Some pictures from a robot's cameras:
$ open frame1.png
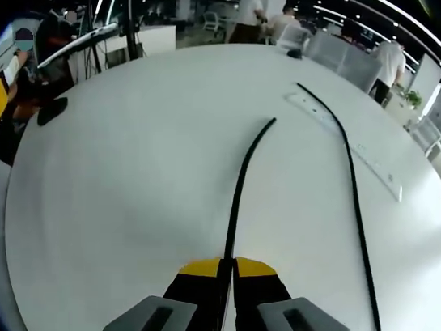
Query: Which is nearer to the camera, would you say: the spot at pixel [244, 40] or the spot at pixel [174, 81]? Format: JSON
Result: {"answer": "spot at pixel [174, 81]"}
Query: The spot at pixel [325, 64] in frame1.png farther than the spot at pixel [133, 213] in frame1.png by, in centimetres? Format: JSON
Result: {"answer_cm": 56.8}
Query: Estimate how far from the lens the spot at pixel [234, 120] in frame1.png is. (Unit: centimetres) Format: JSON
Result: {"answer_cm": 23.7}
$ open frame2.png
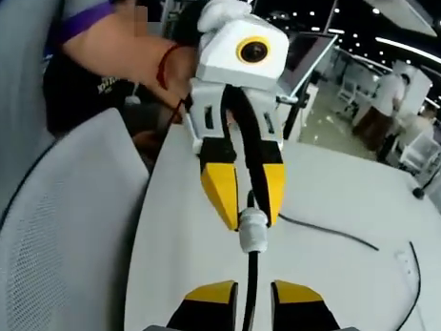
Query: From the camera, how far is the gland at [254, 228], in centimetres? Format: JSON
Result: {"answer_cm": 12.3}
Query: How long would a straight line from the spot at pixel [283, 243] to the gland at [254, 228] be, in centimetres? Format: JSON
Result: {"answer_cm": 24.8}
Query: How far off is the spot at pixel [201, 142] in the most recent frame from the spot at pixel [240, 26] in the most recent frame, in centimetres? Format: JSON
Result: {"answer_cm": 9.6}
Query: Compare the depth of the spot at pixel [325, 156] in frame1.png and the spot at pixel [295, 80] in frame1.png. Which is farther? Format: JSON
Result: {"answer": "spot at pixel [295, 80] in frame1.png"}
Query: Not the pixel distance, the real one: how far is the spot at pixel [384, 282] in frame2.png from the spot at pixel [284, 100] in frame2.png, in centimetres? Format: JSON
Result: {"answer_cm": 54.3}
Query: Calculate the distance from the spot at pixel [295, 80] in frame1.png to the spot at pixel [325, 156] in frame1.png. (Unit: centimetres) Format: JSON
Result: {"answer_cm": 28.5}
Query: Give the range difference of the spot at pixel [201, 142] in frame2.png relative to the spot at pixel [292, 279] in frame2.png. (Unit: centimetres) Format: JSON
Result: {"answer_cm": -12.4}
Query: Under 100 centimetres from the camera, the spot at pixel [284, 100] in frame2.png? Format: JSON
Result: {"answer": true}
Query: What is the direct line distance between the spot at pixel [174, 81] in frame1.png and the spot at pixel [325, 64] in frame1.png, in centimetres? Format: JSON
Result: {"answer_cm": 88.3}
